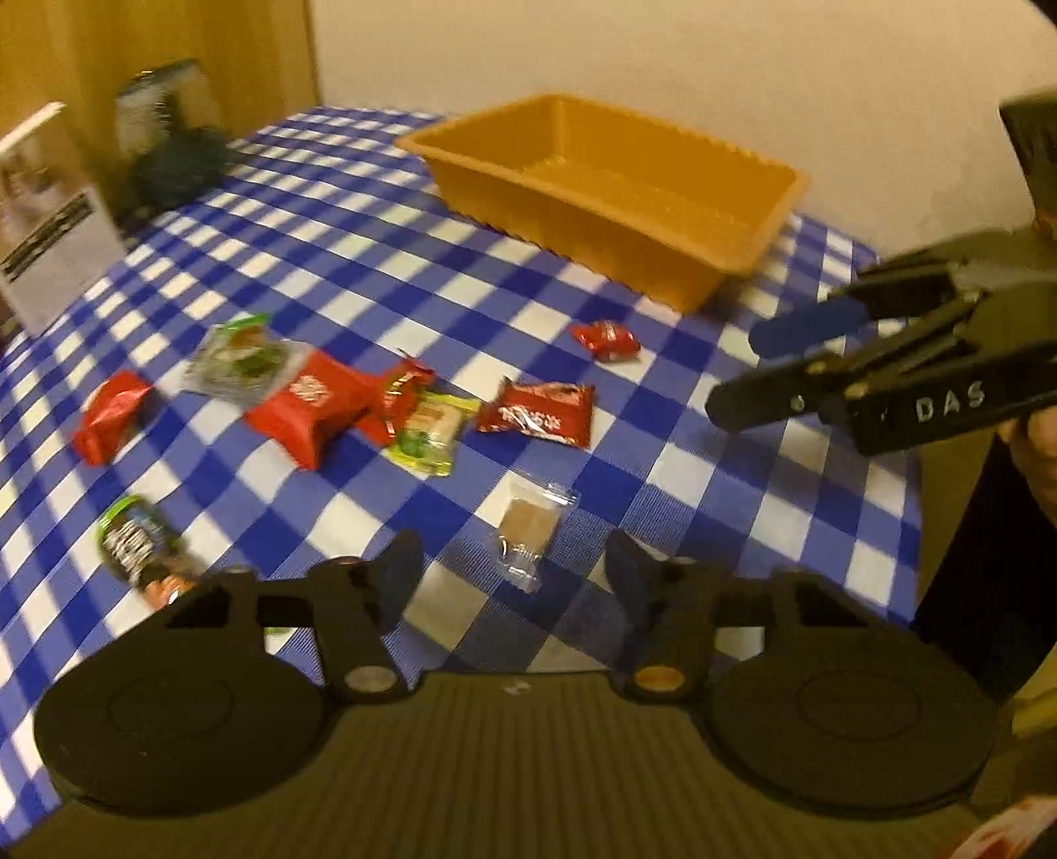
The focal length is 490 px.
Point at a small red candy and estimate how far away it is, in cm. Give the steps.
Position in the image: (607, 341)
Endpoints: (602, 320), (608, 362)
Apparent size = √((608 - 602)² + (362 - 320)²) = 42 px
Actual size ≈ 2.3 cm
Depth = focal length · actual size / apparent size = 490 · 2.3 / 42 = 26.8 cm
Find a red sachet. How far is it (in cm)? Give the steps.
Position in the image: (552, 410)
Endpoints: (484, 406), (591, 417)
Apparent size = √((591 - 484)² + (417 - 406)²) = 108 px
Actual size ≈ 5.2 cm
Depth = focal length · actual size / apparent size = 490 · 5.2 / 108 = 23.6 cm
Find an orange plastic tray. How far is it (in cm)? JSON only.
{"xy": [662, 207], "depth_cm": 38.8}
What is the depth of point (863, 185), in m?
0.346
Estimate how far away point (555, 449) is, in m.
0.232
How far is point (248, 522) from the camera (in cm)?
20.7
